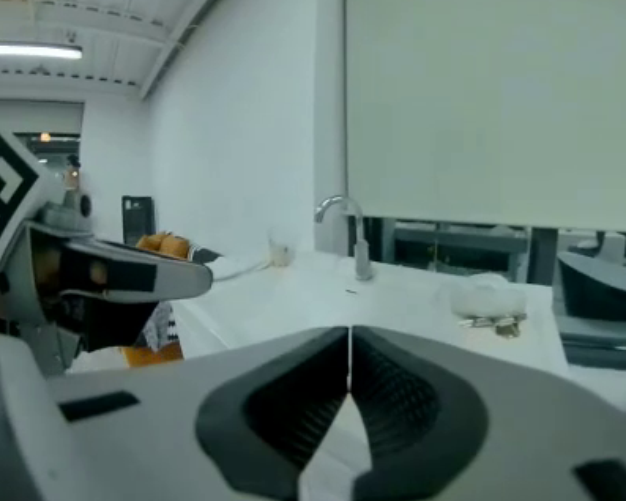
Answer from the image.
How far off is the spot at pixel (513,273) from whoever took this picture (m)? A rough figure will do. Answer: 1.01
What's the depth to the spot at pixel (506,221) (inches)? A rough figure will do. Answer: 23
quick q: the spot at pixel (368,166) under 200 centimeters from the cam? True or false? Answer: True
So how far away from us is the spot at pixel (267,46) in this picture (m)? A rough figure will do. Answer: 0.90
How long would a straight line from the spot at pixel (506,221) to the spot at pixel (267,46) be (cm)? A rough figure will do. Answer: 130
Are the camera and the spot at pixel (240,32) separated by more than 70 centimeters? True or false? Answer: True
